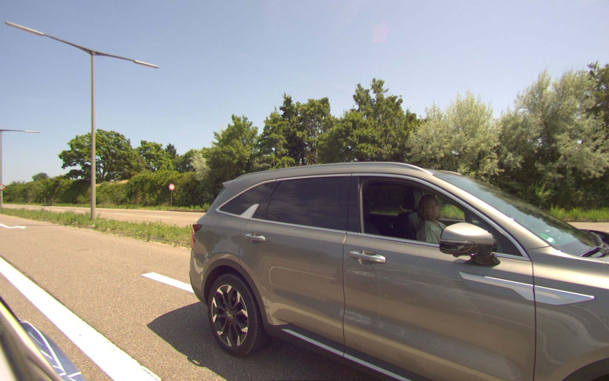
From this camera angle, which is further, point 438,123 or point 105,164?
point 105,164

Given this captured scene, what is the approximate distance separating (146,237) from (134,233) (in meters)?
0.92

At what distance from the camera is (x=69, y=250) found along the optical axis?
8.89m

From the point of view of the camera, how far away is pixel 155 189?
1577 inches

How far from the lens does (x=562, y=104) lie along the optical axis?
1918 cm

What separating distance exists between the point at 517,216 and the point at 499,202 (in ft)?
0.46

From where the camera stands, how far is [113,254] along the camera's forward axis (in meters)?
8.33

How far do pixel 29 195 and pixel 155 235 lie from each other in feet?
303

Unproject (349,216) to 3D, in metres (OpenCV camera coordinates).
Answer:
(0.61, 0.32, 3.89)

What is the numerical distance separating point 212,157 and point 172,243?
2141 cm

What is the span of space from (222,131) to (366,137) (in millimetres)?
13620

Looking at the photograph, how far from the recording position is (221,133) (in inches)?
1343

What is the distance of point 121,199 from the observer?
44.6 m

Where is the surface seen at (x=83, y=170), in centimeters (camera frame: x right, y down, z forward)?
(-3929, -340, 5758)

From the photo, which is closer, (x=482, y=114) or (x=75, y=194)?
(x=482, y=114)

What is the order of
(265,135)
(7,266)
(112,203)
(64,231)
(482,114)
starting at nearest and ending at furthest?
(7,266) < (64,231) < (482,114) < (265,135) < (112,203)

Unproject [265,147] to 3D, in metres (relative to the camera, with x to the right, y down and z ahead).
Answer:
(-3.10, -3.66, 28.71)

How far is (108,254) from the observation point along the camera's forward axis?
8.26 meters

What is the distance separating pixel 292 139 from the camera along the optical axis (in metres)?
30.2

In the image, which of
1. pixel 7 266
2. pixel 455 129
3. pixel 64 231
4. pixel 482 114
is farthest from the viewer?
pixel 455 129

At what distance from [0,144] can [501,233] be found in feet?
156

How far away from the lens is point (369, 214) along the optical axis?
7.58 ft

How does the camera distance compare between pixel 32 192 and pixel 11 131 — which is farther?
pixel 32 192
